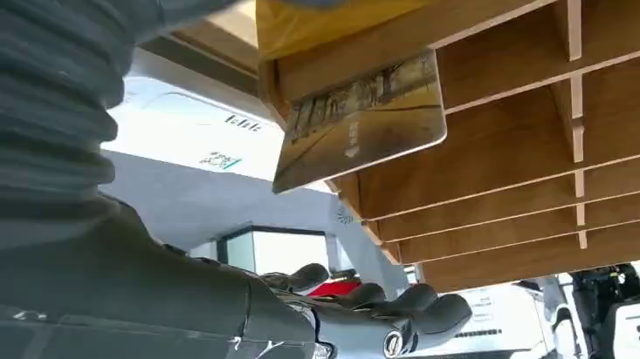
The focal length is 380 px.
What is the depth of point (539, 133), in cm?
17.0
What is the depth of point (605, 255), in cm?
21.3
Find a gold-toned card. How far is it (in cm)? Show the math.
Position in the image: (362, 117)
Edges: (281, 150), (441, 94)
Size in the image = √((441 - 281)² + (150 - 94)²) = 170 px
True size ≈ 5.3 cm
Distance = focal length · true size / size in the image = 380 · 5.3 / 170 = 11.8 cm
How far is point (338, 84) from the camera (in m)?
0.13
